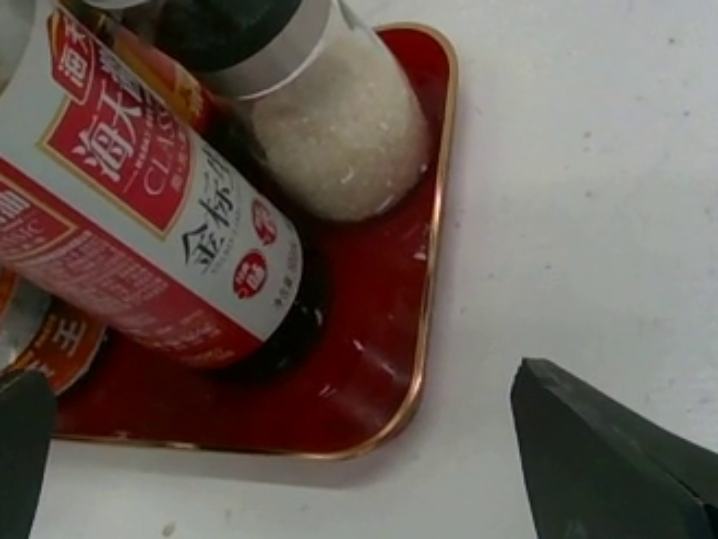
camera-to-surface at (46, 276) distance: 9 inches
depth to the surface at (596, 273): 11 inches
depth at the surface at (616, 51): 12 inches
estimated 3D distance, the surface at (424, 210) to the surface at (638, 496): 9 inches
the surface at (616, 51) to the surface at (46, 276) dist: 8 inches
closer to camera (the surface at (638, 496) vs the surface at (424, 210)): the surface at (638, 496)
the surface at (348, 511) vs the surface at (535, 1) nearer camera: the surface at (348, 511)
